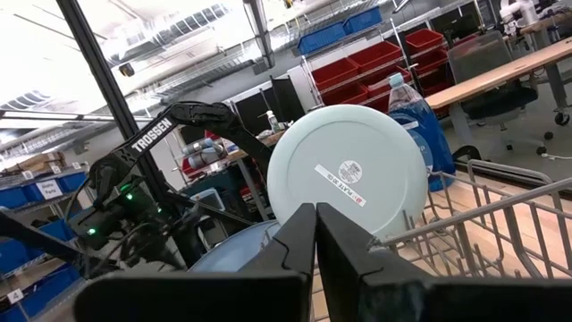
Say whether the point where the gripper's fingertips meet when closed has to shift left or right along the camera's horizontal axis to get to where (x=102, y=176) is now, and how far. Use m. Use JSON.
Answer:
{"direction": "left", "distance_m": 0.344}

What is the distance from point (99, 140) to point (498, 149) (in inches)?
218.19

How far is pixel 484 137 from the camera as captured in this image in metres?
2.686

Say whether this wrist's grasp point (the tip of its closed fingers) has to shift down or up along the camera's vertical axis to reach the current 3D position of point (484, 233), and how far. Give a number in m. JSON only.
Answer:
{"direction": "down", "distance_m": 0.089}

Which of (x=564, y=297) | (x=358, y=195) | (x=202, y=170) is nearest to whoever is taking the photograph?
(x=564, y=297)

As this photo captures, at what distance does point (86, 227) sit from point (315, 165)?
0.434m

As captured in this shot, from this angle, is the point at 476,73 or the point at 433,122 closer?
the point at 433,122

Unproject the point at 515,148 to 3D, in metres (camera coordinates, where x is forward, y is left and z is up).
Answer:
(2.391, -1.930, 0.122)

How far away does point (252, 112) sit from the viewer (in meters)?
3.925

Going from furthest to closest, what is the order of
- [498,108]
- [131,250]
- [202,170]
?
[202,170] > [498,108] > [131,250]

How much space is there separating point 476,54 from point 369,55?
1.252 metres

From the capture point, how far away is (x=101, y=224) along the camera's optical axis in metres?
0.533

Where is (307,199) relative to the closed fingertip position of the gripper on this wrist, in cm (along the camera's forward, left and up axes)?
(28.8, -2.3, -3.2)

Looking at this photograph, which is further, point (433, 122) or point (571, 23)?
point (571, 23)

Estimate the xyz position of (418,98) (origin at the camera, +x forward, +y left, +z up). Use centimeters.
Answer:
(65.9, -30.8, 14.6)

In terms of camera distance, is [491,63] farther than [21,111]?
No

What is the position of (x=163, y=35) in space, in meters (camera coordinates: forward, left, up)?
(3.490, 1.457, 1.541)

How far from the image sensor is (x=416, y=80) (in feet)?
11.495

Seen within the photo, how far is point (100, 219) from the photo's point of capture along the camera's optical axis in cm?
53.4

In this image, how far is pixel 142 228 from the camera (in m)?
0.555

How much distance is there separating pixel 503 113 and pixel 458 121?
1.242 ft

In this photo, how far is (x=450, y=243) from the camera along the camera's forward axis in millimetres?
436

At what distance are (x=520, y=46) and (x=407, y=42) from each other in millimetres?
1227

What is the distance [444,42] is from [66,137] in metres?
5.605

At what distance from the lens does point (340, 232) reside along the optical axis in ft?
0.257

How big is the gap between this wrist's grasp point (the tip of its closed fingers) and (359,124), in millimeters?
319

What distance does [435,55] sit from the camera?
3.524 meters
